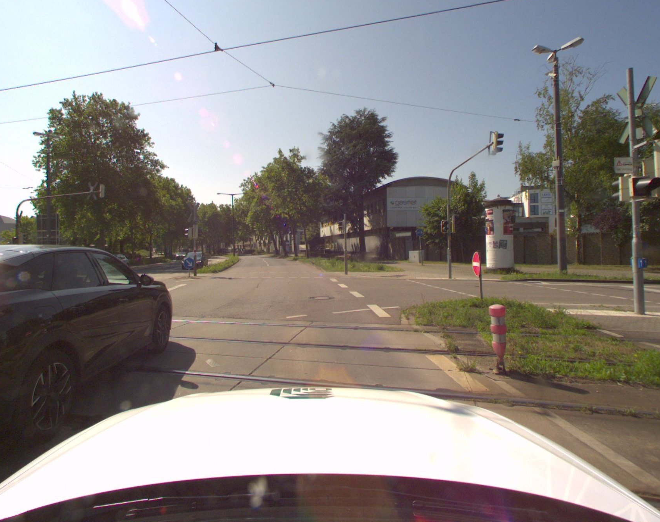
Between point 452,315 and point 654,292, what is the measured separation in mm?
8484

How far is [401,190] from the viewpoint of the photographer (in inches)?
1794

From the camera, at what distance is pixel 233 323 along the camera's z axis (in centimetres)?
773

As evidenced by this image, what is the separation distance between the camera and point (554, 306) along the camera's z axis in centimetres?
855

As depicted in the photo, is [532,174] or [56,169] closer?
[532,174]

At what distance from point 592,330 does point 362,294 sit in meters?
6.10

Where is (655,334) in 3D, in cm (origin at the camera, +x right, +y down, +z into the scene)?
(534, 118, 689)

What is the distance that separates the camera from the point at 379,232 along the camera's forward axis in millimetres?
49994

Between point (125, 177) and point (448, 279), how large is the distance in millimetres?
31859

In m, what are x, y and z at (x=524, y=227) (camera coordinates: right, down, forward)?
(25.47, -4.50, 52.75)

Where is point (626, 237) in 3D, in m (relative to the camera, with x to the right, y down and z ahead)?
(17.40, -1.42, 24.21)

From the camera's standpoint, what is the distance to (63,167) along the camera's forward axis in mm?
34750

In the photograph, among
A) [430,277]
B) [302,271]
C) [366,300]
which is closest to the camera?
[366,300]

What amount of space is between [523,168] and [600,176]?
4.38m

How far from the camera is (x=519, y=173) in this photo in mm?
26308

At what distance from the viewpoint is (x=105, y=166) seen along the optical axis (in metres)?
34.0

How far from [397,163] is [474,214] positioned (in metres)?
13.5

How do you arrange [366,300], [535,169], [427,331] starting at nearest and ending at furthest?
[427,331], [366,300], [535,169]

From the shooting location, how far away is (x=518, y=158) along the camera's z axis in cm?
2684

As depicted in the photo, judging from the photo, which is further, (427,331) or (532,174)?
(532,174)

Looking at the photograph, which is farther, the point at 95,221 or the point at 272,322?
the point at 95,221

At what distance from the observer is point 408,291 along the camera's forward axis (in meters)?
13.0

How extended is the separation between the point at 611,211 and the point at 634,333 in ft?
149
